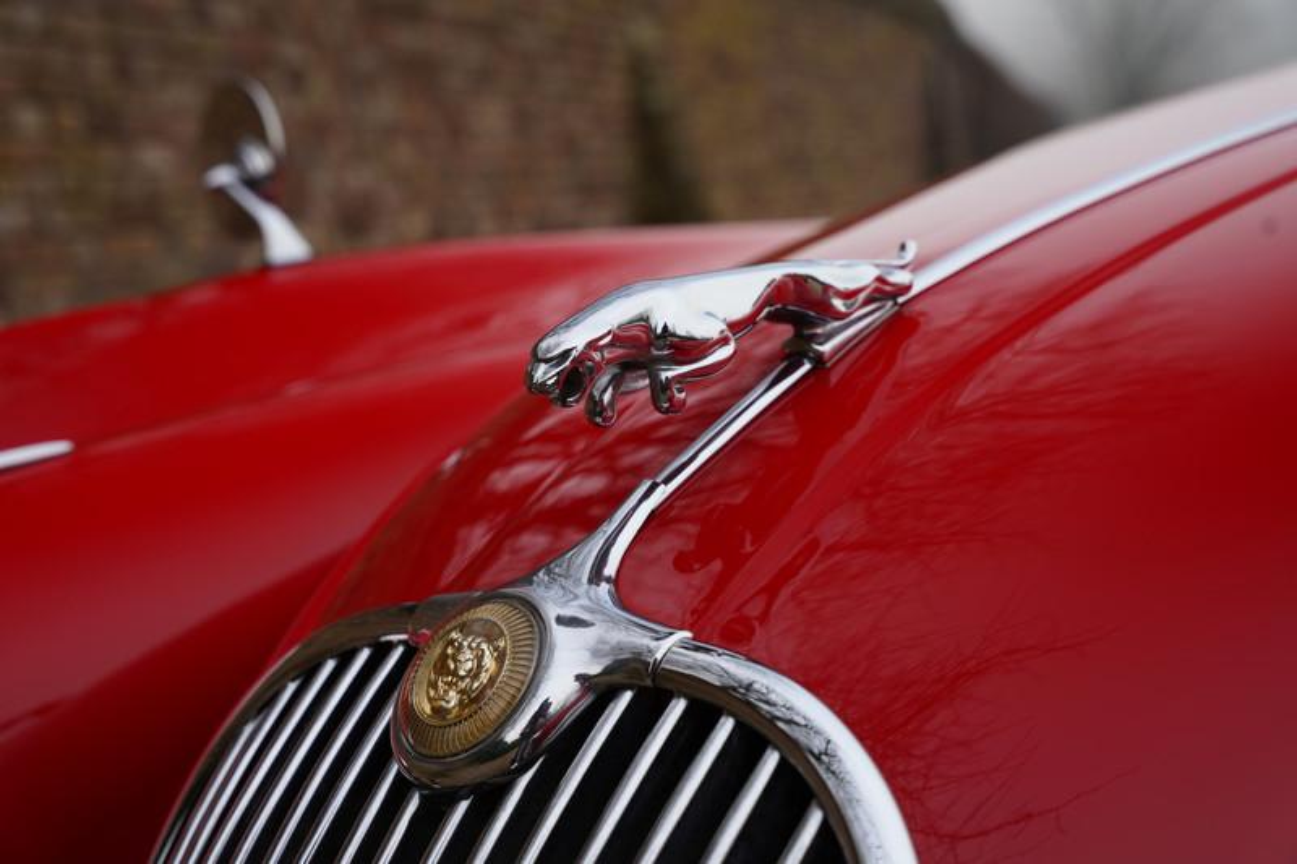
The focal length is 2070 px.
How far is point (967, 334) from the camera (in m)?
0.873
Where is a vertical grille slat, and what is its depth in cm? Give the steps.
Location: (334, 751)
Edges: (269, 858), (398, 645)
Apparent size = sqrt((398 - 269)^2 + (858 - 645)^2) = 249 px
Real size ≈ 10.2 cm
Distance from the camera = focal length * real size / apparent size = 2070 * 10.2 / 249 = 84.8 cm
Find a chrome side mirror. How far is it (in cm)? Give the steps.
Location: (250, 167)
Edges: (226, 83), (278, 266)
Apparent size = sqrt((278 - 226)^2 + (266 - 83)^2) = 190 px
Real size ≈ 15.8 cm
Distance from the camera = focal length * real size / apparent size = 2070 * 15.8 / 190 = 172.1 cm
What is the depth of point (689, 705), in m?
0.743
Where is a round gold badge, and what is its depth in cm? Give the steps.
Location: (469, 678)
Edges: (415, 749), (521, 607)
Apparent size = sqrt((521 - 415)^2 + (749 - 607)^2) = 177 px
Real size ≈ 6.7 cm
Distance from the camera = focal length * real size / apparent size = 2070 * 6.7 / 177 = 78.4 cm
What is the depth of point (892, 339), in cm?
89.0
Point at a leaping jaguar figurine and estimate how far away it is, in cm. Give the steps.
Location: (696, 328)
Edges: (527, 380), (913, 260)
Apparent size = sqrt((913 - 527)^2 + (380 - 260)^2) = 404 px
Real size ≈ 15.8 cm
Distance from the camera = focal length * real size / apparent size = 2070 * 15.8 / 404 = 81.0 cm
